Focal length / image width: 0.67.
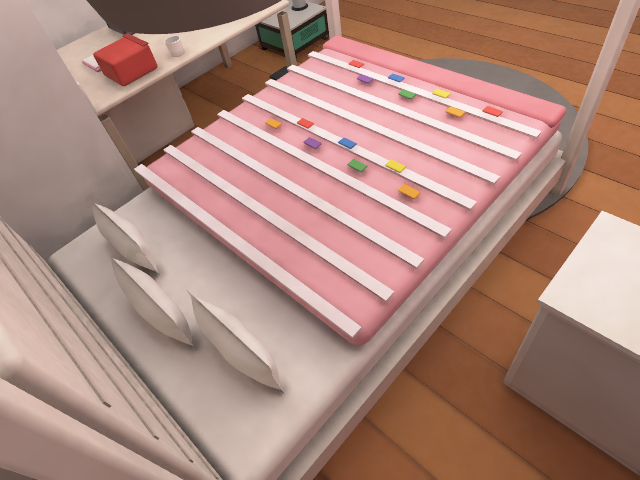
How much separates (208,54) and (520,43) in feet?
9.01

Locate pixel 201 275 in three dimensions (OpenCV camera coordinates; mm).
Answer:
(-541, 162, 1994)

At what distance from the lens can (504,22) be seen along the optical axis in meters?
3.95

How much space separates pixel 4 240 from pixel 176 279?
0.70m

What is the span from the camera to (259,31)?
4.06 m

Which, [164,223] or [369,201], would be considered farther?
[164,223]

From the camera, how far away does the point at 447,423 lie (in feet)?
6.18

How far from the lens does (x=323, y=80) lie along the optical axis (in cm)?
260.5

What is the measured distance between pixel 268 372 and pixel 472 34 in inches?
144.32

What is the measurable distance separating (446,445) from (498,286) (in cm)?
85.7

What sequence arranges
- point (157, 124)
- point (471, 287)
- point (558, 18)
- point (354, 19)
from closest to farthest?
point (471, 287) < point (157, 124) < point (558, 18) < point (354, 19)

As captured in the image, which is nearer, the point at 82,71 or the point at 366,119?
the point at 366,119

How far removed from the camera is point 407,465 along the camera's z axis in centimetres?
180.2

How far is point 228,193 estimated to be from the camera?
6.847 feet

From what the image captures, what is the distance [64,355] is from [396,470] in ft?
4.73

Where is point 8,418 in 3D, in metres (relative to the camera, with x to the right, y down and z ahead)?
(-0.355, 0.203, 0.497)

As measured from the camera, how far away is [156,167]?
231.4 centimetres

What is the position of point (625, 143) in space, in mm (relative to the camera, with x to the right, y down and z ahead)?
(1955, -618, 2795)

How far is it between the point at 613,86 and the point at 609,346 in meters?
2.64

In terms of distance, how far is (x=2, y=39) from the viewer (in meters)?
1.86

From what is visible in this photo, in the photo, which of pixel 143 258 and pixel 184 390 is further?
pixel 143 258

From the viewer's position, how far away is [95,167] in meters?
2.42

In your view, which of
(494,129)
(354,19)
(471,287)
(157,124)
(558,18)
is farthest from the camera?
(354,19)
